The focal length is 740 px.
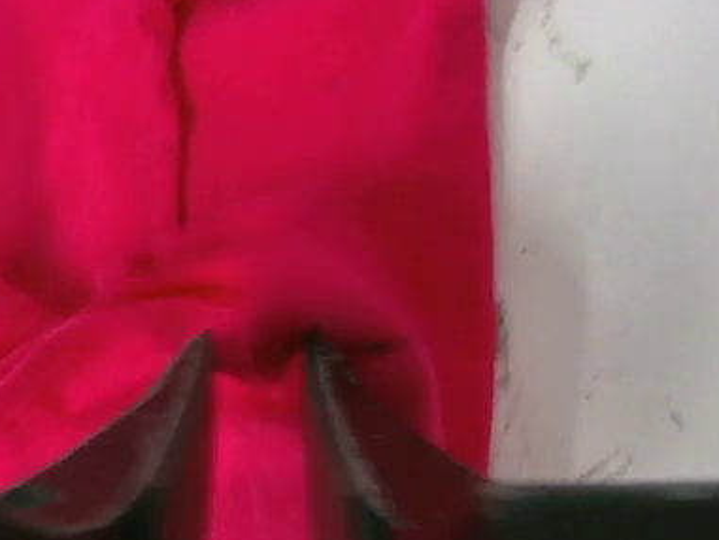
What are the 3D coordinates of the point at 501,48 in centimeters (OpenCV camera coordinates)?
(3.3, -5.3, 17.9)

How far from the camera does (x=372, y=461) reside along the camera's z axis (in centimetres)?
8.7

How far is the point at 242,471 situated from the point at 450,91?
3.99 inches

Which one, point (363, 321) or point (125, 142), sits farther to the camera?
point (125, 142)

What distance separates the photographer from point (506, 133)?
0.18m

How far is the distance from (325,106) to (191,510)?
106 millimetres

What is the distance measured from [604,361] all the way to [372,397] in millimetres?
77

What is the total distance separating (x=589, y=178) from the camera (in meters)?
0.17

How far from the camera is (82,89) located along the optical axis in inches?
8.22

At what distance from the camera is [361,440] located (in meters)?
0.09

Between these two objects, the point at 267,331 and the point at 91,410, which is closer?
the point at 267,331

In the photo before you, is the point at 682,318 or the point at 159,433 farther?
the point at 682,318

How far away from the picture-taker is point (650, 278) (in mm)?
165

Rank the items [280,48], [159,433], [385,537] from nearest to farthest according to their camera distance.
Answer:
1. [385,537]
2. [159,433]
3. [280,48]

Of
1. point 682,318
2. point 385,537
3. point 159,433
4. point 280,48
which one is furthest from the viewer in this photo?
point 280,48

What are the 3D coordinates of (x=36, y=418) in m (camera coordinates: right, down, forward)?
(-0.088, 0.041, 0.193)

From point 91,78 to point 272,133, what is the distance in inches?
2.45

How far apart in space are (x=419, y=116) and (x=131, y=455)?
0.11 m

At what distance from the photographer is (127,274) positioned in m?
0.20

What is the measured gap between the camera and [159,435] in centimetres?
9.3

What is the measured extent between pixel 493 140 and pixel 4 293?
148mm

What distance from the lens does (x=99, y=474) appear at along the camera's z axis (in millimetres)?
80

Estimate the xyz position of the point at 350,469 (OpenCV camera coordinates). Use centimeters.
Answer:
(-0.1, 2.3, 8.6)
